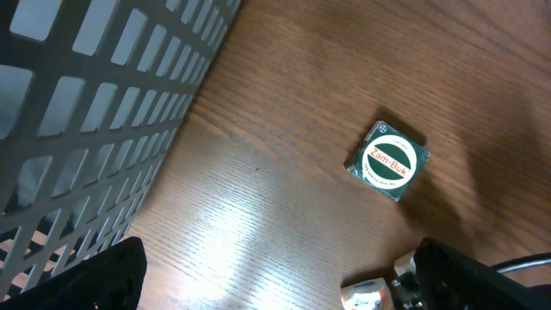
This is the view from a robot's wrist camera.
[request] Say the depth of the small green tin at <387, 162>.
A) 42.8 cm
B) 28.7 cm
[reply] B
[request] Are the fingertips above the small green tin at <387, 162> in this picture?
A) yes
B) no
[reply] B
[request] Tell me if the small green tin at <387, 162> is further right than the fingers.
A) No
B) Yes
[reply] B
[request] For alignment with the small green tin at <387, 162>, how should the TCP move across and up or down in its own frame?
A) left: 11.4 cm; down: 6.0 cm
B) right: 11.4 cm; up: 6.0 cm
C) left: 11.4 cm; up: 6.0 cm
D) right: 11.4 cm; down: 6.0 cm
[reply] D
